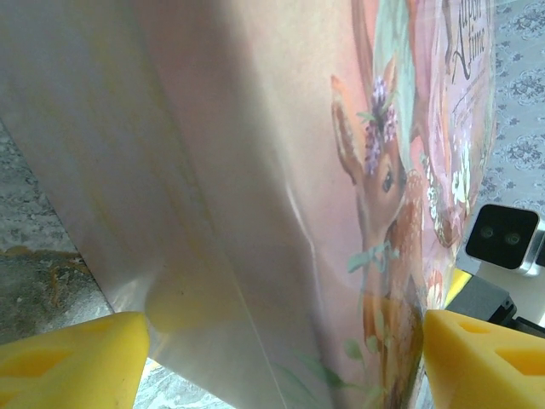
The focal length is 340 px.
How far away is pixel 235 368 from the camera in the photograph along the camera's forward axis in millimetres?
80

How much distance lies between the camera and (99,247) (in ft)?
0.295

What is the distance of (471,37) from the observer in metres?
0.128

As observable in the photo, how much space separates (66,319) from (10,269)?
22mm

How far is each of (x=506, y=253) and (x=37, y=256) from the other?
0.254m

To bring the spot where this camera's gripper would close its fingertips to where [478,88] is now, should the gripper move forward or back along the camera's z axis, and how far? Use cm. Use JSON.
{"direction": "forward", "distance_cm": 4.9}

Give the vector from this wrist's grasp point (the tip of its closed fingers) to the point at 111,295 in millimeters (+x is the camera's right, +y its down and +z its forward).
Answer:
(-52, -7, 9)

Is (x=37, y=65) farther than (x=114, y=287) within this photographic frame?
No

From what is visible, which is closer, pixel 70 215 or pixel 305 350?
pixel 305 350

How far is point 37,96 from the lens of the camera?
6.9 centimetres

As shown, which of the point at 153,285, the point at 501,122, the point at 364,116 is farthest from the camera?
the point at 501,122

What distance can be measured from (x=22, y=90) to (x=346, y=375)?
0.293ft

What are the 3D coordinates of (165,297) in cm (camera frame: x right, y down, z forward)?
(-2.7, 2.3, 8.2)

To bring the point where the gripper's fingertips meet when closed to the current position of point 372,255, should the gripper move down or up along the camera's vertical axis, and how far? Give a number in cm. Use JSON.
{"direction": "up", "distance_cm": 2.5}

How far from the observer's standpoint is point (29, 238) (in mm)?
90

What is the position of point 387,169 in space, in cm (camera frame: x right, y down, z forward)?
(2.3, -0.7, 7.0)

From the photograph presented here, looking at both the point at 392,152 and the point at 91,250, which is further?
the point at 91,250

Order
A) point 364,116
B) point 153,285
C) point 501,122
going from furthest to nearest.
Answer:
point 501,122, point 153,285, point 364,116

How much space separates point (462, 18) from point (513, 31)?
66.2 centimetres

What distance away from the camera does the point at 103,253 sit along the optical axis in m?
0.090

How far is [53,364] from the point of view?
0.229ft

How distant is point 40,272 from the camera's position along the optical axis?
93 millimetres

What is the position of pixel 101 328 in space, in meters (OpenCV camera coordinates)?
(-0.042, 0.029, 0.079)

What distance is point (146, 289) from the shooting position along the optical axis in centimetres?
8.7

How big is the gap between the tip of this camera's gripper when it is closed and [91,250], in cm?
5.8

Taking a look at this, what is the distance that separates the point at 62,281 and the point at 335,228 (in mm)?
86

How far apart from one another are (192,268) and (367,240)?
36 millimetres
